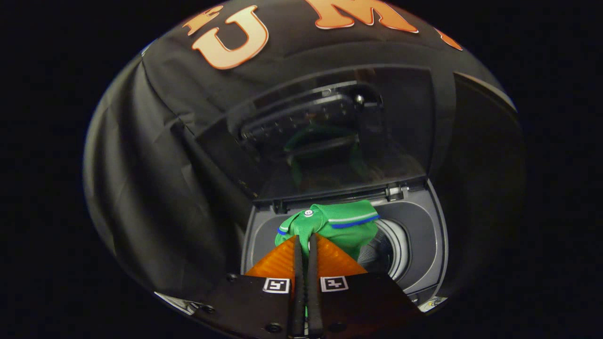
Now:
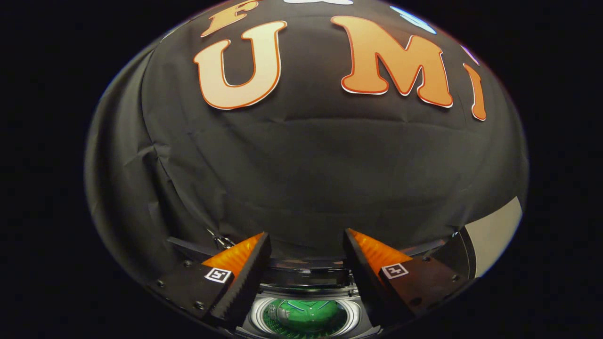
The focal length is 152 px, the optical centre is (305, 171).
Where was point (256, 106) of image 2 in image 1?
[258, 55]
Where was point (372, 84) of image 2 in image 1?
[340, 21]
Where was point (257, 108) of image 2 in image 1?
[259, 56]
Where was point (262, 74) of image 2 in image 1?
[254, 36]
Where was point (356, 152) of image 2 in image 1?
[349, 66]
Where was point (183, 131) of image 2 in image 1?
[201, 98]
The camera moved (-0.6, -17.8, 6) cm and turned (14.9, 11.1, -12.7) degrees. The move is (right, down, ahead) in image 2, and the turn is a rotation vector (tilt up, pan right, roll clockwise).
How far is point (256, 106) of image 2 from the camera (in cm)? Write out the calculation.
In image 1: (258, 55)
Lens distortion: too large to triangulate
Estimated depth ~ 34.7 cm
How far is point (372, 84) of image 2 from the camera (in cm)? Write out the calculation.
In image 1: (340, 21)
Lens distortion: too large to triangulate
Estimated depth ~ 27.1 cm
